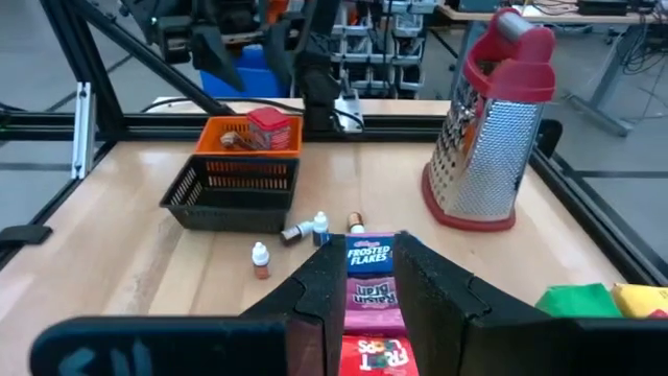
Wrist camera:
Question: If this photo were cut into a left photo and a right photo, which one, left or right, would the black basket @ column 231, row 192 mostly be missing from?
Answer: Right

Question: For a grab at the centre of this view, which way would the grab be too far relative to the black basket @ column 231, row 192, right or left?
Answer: Right

